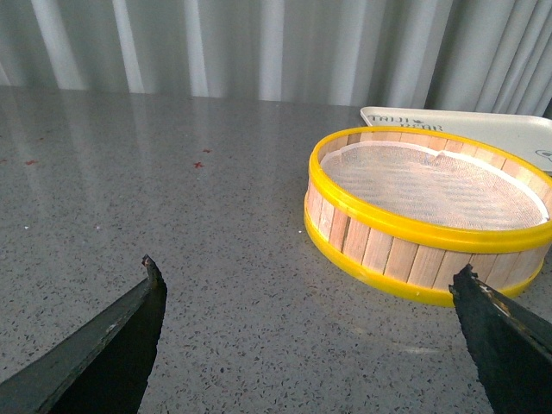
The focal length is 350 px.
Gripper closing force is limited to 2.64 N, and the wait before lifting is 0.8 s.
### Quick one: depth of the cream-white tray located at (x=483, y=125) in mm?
669 millimetres

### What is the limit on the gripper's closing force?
2.64 N

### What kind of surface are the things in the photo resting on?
They rest on a smooth, dark grey speckled surface.

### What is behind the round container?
A cream-white tray with dark markings is behind it.

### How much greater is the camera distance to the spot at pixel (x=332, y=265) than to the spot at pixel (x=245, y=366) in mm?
84 millimetres

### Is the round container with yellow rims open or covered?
Open, with no lid on

